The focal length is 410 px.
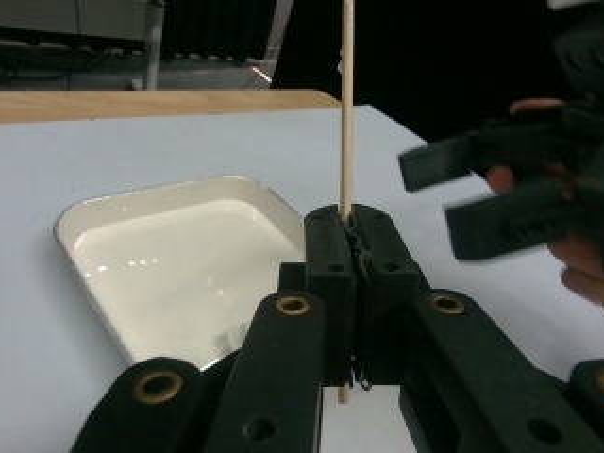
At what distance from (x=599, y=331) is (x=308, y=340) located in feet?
1.232

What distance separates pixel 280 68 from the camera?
137.0cm

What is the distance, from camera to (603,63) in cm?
17.8

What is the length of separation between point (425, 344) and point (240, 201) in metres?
0.267

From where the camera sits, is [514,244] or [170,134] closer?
[514,244]

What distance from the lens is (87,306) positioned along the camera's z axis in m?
0.214

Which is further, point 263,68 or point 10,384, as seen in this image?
point 263,68

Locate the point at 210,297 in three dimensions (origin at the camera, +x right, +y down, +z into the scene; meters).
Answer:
(-0.054, 0.042, 0.241)

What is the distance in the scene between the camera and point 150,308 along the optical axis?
22.2 centimetres

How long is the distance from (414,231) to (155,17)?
62.15 inches

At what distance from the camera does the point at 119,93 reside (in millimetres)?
451

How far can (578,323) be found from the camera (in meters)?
0.338

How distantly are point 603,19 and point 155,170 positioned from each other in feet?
0.959

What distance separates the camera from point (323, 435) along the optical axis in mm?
197

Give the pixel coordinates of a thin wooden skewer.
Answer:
(346, 114)

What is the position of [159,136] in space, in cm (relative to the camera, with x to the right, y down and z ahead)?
(-12.7, -8.0, 36.5)

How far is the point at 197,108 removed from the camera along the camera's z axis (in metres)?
0.476
